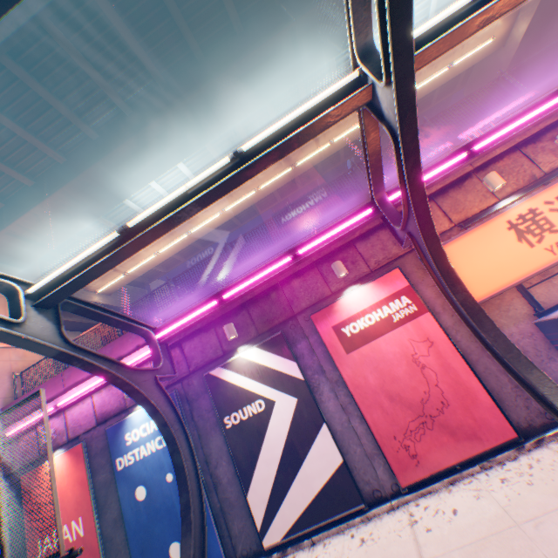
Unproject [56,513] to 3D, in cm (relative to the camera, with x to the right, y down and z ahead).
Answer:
(-319, 337, 400)

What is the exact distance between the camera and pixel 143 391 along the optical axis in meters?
6.34

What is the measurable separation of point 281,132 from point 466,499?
291 inches

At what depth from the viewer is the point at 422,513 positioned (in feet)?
17.8

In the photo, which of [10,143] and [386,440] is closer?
[386,440]

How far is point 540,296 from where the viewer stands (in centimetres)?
638

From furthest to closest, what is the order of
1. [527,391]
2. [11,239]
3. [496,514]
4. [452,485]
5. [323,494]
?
[11,239] → [323,494] → [452,485] → [527,391] → [496,514]

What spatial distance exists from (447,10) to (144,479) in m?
12.0

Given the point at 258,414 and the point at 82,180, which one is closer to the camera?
the point at 258,414

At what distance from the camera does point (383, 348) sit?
22.7 feet

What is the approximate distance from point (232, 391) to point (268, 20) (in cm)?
1294

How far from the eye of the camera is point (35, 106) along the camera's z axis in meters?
10.0

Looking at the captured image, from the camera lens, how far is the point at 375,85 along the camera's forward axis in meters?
4.22

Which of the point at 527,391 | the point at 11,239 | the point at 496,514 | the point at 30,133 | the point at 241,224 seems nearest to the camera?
the point at 496,514

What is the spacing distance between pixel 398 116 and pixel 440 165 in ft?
12.0

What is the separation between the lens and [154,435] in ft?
26.5

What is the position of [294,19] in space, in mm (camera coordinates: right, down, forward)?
(543, -9232, 9930)

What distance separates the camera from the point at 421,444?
6.20 m

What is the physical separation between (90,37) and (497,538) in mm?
15960

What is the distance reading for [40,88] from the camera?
31.1 ft

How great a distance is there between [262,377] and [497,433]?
5346 mm

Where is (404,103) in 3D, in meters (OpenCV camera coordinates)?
(1.75, -2.43, 3.87)
